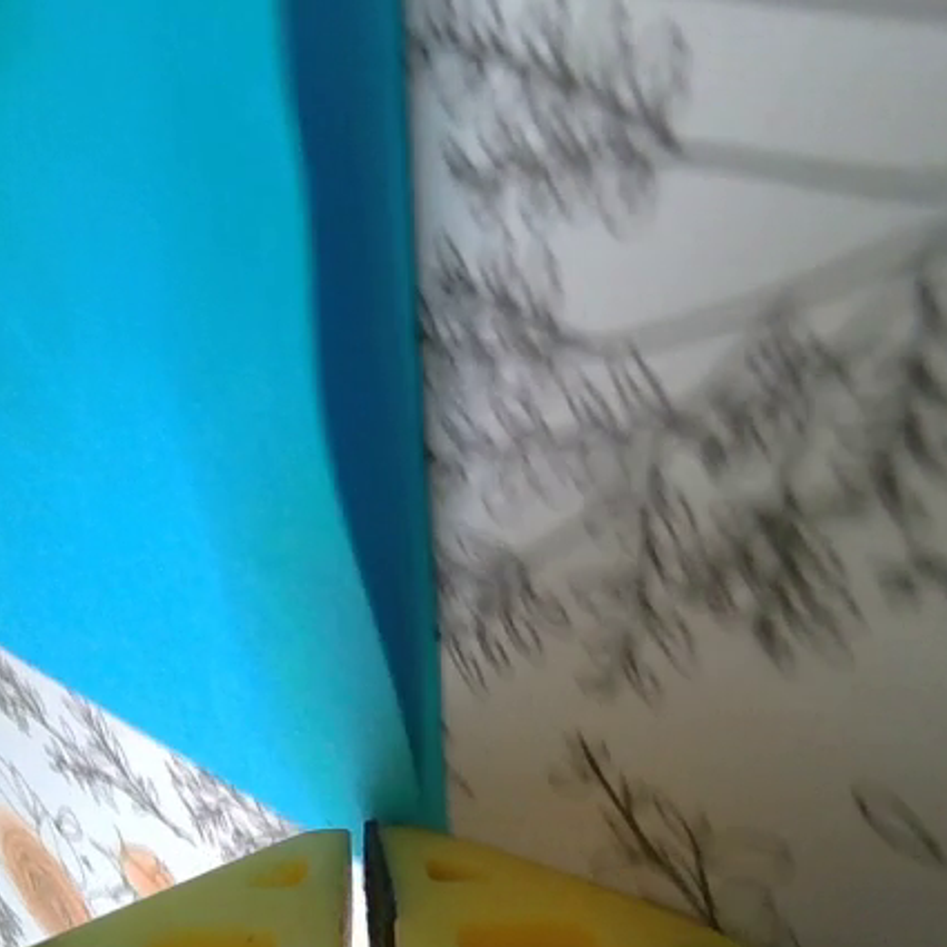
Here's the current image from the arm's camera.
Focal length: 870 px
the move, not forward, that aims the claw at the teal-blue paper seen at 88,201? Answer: 27 mm left, 66 mm up
